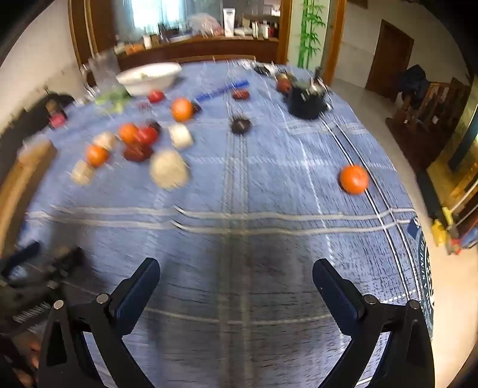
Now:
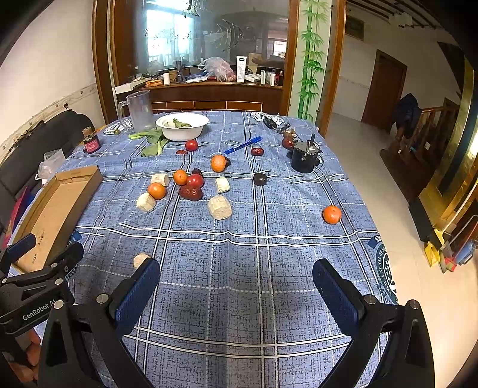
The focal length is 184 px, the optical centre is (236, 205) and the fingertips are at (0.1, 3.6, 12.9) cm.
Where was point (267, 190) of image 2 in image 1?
[251, 141]
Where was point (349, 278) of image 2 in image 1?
[383, 293]
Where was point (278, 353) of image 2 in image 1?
out of view
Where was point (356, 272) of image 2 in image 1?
[394, 282]
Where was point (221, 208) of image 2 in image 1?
[168, 169]
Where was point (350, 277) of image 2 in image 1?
[384, 292]
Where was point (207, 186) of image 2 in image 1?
[161, 141]
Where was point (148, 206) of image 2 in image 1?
[84, 177]
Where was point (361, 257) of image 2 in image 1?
[400, 253]
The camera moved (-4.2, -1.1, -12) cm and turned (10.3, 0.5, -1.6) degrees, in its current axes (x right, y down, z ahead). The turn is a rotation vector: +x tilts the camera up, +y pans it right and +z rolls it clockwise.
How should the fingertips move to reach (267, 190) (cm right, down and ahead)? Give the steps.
Match in image 1: (251, 141)
Lens distortion: small
Without the rotation = (251, 141) rotated by (-10.3, -0.5, 1.6) degrees = (250, 177)
Disparity in x = 250 - 267 = -17 px
Pixels from centre = 250 - 236 = 14 px
Depth = (focal length * move right - pixels from centre * move ahead) / disparity = (184 * (-4.2) - 14 * (-12)) / (-17) = (-772.8 - (-168)) / (-17) = -604.8 / (-17) = 35.6 cm
Right of the camera: about 6.2 cm
Down from the camera: about -3.0 cm
Offset = (right, down, depth) - fingertips = (6.2, -3.0, 35.6) - (0.1, 3.6, 12.9) = (6.1, -6.6, 22.7) cm
Between the fingers? no
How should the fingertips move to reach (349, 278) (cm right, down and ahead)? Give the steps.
Match in image 1: (383, 293)
Lens distortion: too large to triangulate
Depth by eye: about 20.6 cm
Right of the camera: about 15.8 cm
Down from the camera: about 10.1 cm
Offset = (right, down, depth) - fingertips = (15.8, 10.1, 20.6) - (0.1, 3.6, 12.9) = (15.7, 6.5, 7.7) cm
Between the fingers? no
